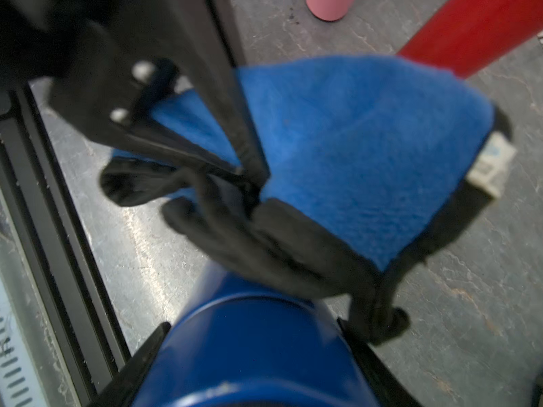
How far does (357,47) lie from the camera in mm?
336

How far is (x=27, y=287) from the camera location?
0.239 metres

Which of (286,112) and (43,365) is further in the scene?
(43,365)

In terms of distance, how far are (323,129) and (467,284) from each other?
0.375m

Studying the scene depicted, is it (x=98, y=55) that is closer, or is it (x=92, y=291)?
(x=98, y=55)

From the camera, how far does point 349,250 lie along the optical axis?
6.6 cm

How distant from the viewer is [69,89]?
0.235ft

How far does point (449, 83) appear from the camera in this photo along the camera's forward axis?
74 millimetres

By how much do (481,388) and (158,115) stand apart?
47.4 centimetres

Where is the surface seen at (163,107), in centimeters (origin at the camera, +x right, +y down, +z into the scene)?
(-4.7, -3.9, 9.4)

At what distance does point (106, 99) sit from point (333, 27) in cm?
35.8

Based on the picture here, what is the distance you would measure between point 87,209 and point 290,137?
0.293 m

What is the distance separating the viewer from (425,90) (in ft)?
0.235

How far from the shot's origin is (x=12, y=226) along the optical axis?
24.2cm

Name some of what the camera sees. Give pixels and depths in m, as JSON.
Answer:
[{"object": "cloth", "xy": [357, 141], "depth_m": 0.072}, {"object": "red flask", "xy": [481, 31], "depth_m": 0.184}, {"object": "thermos", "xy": [251, 355], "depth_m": 0.057}]

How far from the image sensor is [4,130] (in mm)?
250

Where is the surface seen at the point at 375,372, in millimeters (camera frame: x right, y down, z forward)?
(29, 45, 68)
